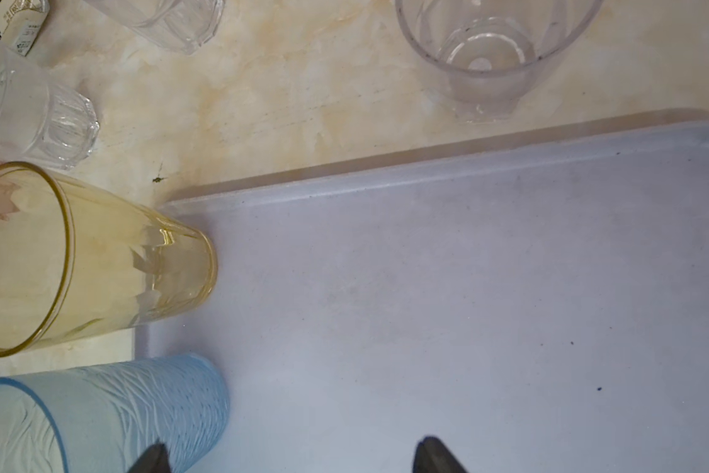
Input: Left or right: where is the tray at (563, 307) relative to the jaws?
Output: right
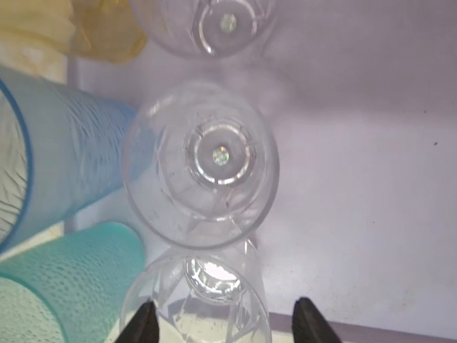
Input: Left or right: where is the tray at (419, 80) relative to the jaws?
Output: right
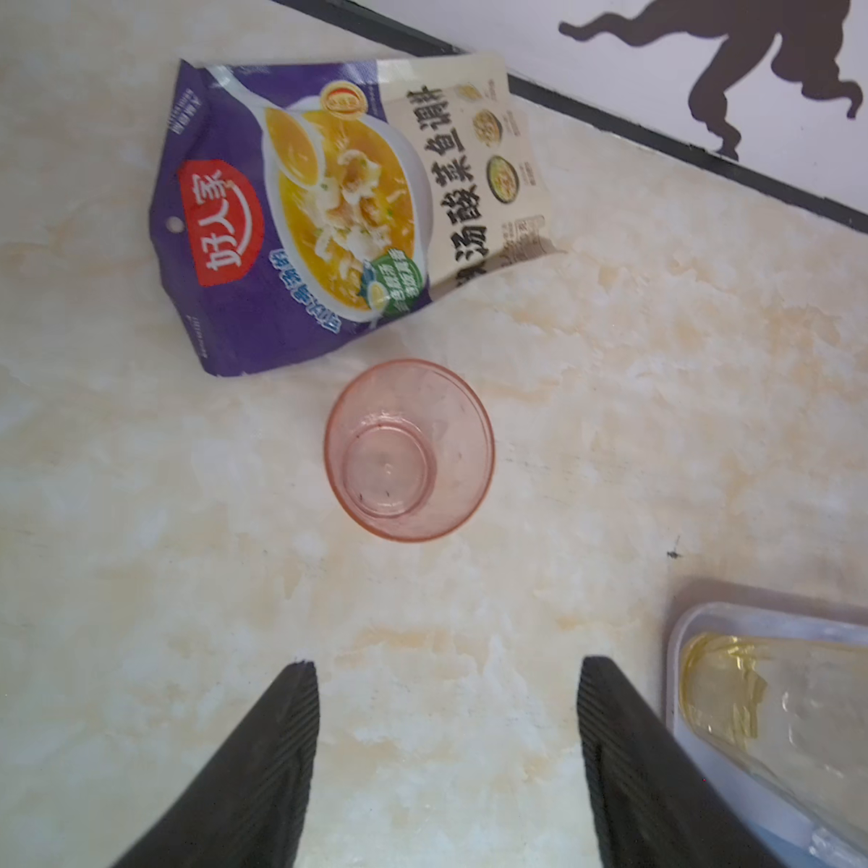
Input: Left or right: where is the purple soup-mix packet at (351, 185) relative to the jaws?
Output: left
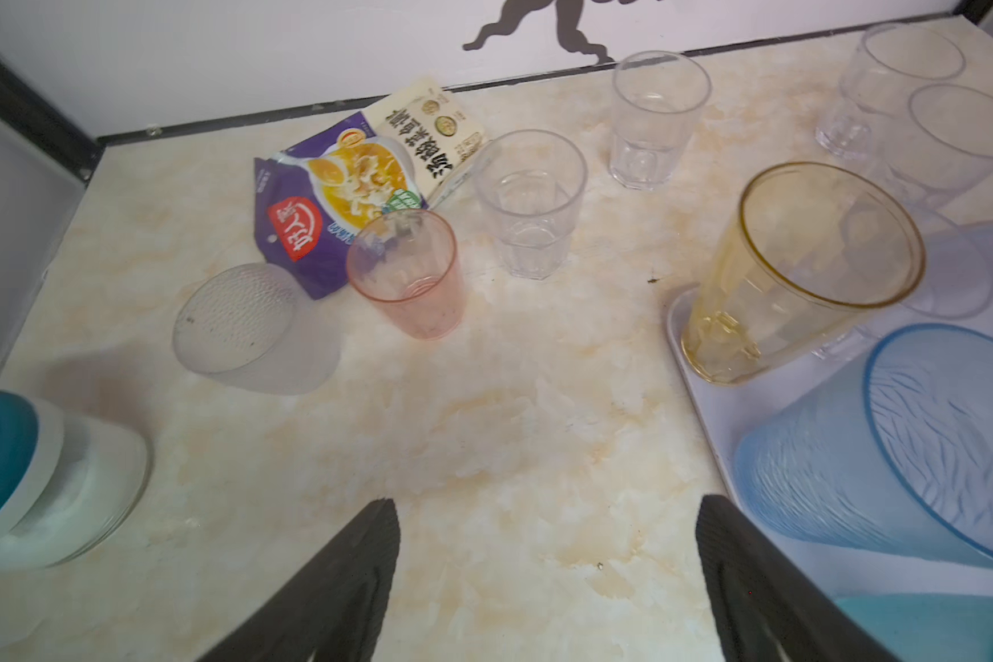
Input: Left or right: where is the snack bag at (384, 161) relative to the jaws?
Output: left
